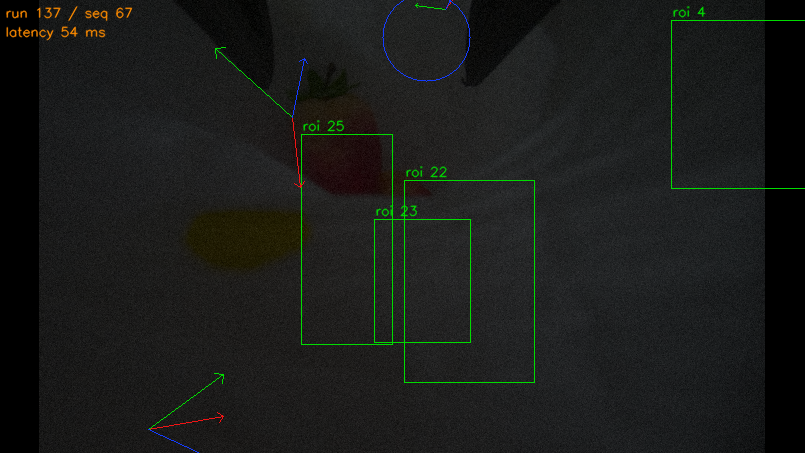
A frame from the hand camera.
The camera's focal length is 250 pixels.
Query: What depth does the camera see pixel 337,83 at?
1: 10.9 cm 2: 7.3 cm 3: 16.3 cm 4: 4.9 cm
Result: 3
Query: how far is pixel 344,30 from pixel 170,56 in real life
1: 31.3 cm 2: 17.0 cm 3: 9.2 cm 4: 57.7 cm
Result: 3
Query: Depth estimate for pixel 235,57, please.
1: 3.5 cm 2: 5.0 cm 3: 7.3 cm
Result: 3
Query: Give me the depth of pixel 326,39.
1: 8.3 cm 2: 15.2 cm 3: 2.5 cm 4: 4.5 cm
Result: 2
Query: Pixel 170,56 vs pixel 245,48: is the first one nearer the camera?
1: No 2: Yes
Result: 1
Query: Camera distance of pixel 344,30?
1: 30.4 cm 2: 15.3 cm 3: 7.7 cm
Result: 2
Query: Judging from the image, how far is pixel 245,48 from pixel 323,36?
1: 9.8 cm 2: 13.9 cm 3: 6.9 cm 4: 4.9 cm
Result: 1
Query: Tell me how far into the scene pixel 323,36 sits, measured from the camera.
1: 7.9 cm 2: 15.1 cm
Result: 2
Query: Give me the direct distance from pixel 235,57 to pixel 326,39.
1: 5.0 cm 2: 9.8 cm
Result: 2
